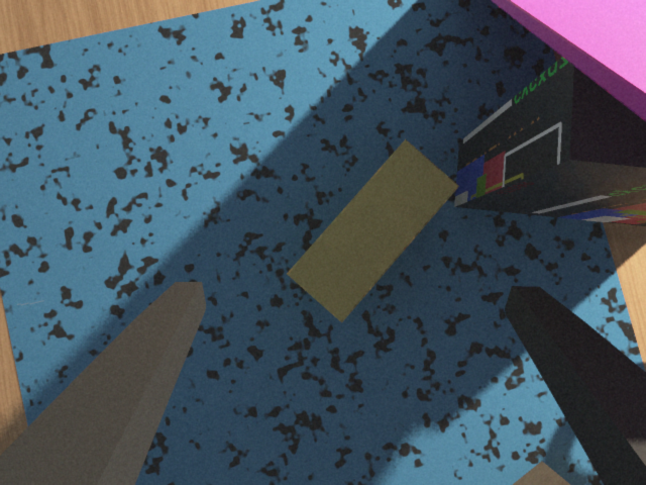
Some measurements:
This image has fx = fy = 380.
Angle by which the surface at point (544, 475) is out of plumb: 0°
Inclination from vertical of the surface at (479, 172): 0°
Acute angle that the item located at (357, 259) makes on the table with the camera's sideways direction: 49°
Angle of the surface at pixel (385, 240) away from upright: 90°
